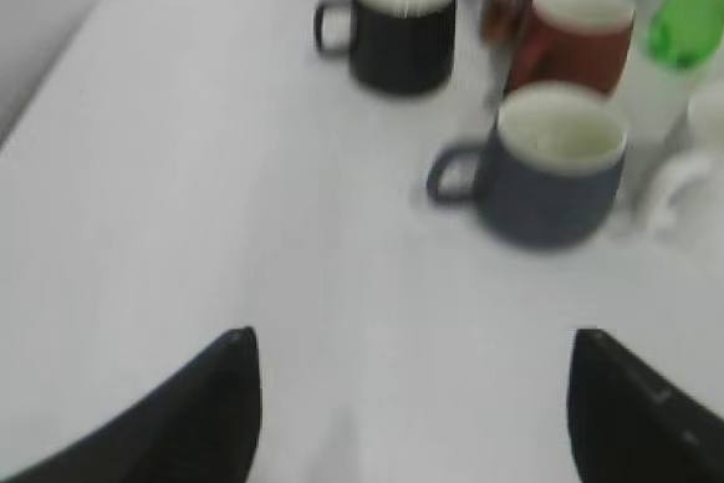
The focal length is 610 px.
I need the distance from the fingertips to the charcoal mug seen at <554, 167>.
Answer:
0.244 m
